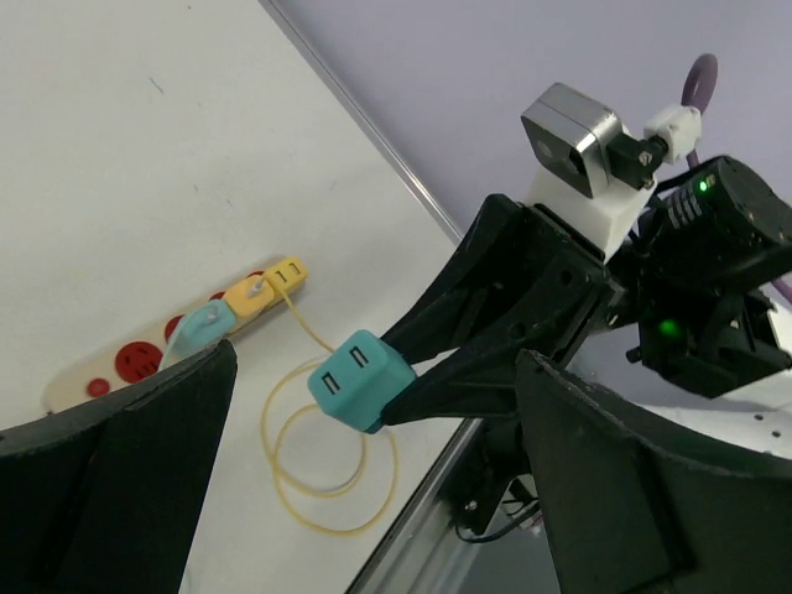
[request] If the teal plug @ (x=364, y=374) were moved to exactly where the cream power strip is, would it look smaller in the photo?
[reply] Yes
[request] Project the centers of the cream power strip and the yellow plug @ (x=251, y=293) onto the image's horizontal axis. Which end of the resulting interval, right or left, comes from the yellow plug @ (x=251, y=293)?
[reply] Right
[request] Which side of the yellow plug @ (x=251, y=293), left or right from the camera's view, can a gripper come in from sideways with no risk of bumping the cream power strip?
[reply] Right
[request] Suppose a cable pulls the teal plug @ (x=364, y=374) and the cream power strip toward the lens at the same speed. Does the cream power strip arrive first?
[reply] No
